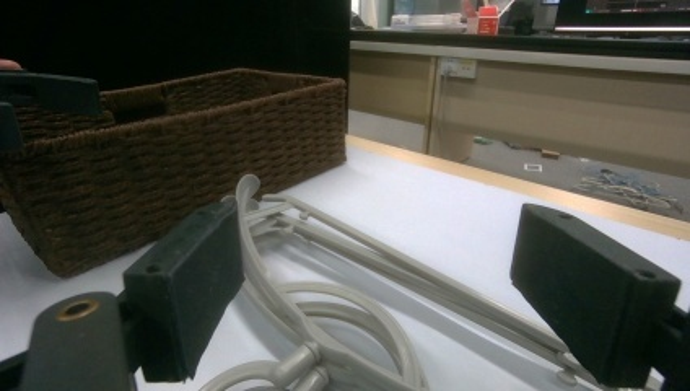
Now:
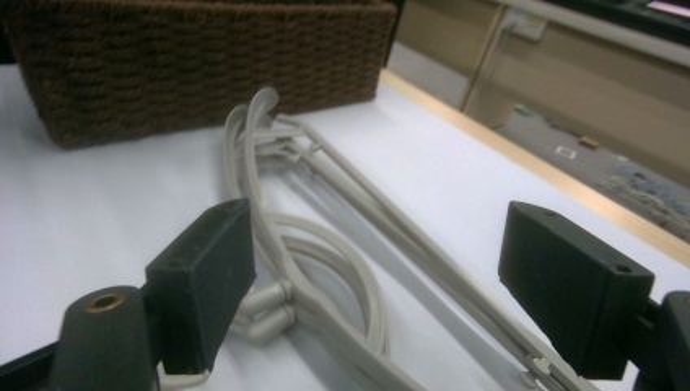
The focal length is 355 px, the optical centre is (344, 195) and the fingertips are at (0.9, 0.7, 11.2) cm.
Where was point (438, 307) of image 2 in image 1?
[461, 332]
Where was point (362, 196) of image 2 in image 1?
[360, 248]
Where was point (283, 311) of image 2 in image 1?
[316, 374]
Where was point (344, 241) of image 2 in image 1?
[355, 294]
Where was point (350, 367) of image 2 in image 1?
out of view
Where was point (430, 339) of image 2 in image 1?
[462, 365]
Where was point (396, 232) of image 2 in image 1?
[401, 272]
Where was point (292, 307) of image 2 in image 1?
[323, 367]
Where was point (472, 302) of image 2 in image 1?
[491, 317]
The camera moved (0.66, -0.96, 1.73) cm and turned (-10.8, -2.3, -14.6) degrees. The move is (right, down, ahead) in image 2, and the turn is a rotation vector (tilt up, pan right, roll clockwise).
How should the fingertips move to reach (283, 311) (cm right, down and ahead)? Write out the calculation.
Match in image 1: (316, 374)
Lens distortion: small
Without the rotation = (316, 374) rotated by (10.8, 2.3, 14.6) degrees = (299, 287)
Disparity in y = 287 − 311 = -24 px
Pixels from centre = 287 − 195 = 92 px
Depth = (focal length × move down − pixels from centre × move ahead) ÷ disparity = (355 × (-0.96) − 92 × 1.73) ÷ (-24) = (-340.8 − 159.16) ÷ (-24) = -499.96 ÷ (-24) = 20.8 cm
Right of the camera = (x − centre x) × depth ÷ focal length = (283 − 344) × 20.8 ÷ 355 = -3.6 cm
Down from the camera = (y − centre y) × depth ÷ focal length = (311 − 195) × 20.8 ÷ 355 = 6.8 cm
Offset = (right, down, depth) − fingertips = (-3.6, 6.8, 20.8) − (0.9, 0.7, 11.2) = (-4.5, 6.1, 9.6) cm
Between the fingers? no
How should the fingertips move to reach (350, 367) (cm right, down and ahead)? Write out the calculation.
Match in image 1: out of view, so can't triangulate
Depth ≈ 19.9 cm
Right of the camera = (x − centre x) × depth ÷ focal length = (350 − 344) × 19.9 ÷ 355 = 0.3 cm
Down from the camera = (y − centre y) × depth ÷ focal length = (367 − 195) × 19.9 ÷ 355 = 9.6 cm
Offset = (right, down, depth) − fingertips = (0.3, 9.6, 19.9) − (0.9, 0.7, 11.2) = (-0.6, 8.9, 8.7) cm
Between the fingers? no
